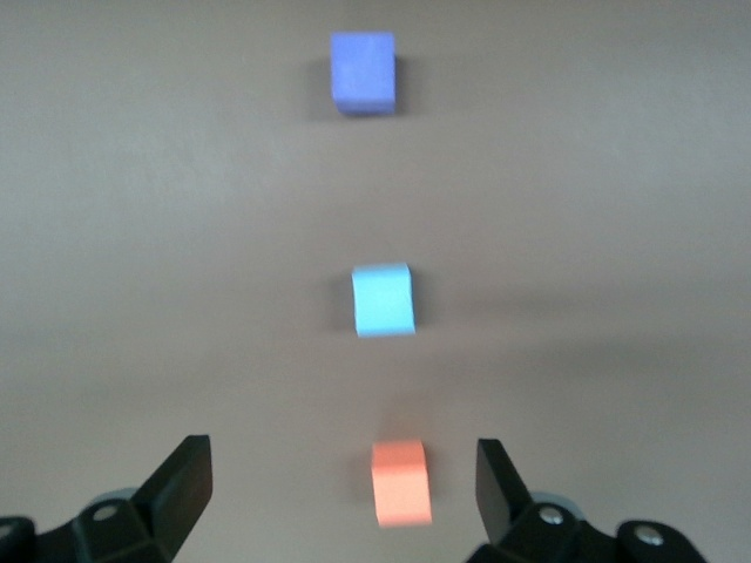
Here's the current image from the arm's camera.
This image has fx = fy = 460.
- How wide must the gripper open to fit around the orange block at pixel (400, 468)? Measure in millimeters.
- 61 millimeters wide.
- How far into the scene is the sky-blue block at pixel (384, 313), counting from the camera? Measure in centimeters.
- Close to 47.5 centimeters.
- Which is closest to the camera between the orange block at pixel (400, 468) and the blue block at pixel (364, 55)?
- The blue block is nearer.
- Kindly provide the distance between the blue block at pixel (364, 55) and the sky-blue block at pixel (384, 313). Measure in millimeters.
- 254 millimeters or so.
